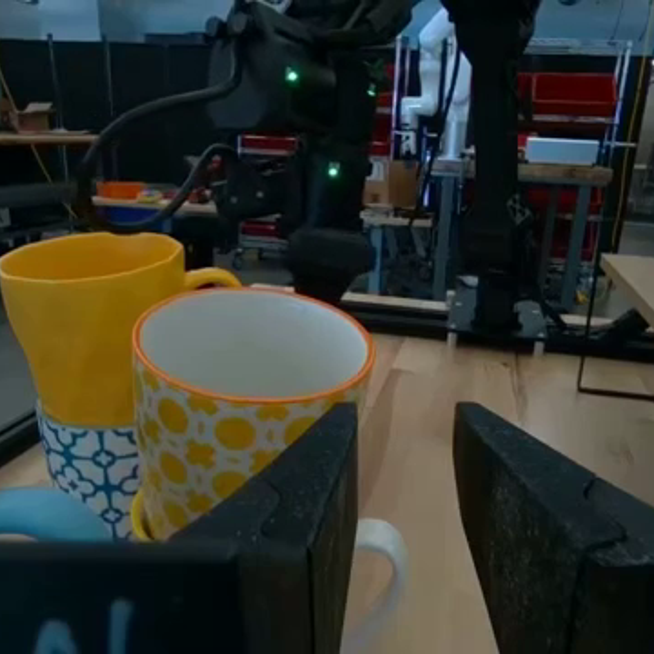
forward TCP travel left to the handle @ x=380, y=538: 100 millimeters
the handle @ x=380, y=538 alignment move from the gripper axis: left 3 millimeters, then down 105 millimeters
